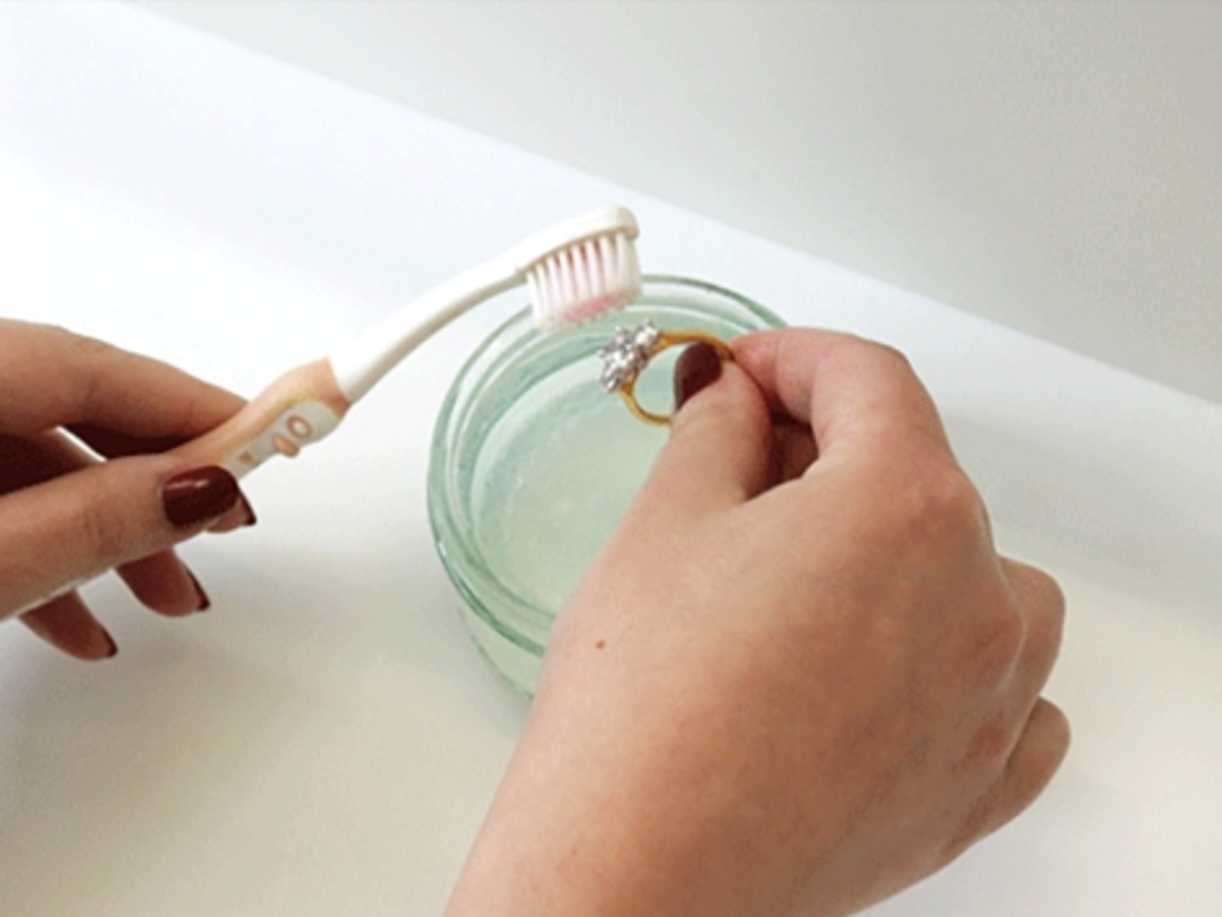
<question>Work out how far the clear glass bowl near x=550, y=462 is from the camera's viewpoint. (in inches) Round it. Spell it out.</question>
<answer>nineteen inches</answer>
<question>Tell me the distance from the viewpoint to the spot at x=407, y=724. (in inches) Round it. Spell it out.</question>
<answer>eighteen inches</answer>
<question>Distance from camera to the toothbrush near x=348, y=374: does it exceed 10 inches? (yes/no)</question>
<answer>yes</answer>
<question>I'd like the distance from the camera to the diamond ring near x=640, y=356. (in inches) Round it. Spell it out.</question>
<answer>seventeen inches</answer>
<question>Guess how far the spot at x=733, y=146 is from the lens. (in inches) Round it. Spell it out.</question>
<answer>nineteen inches</answer>
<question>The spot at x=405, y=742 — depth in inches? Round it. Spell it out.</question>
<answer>eighteen inches</answer>
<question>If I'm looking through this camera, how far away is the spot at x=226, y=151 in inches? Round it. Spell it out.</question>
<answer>twenty-one inches</answer>
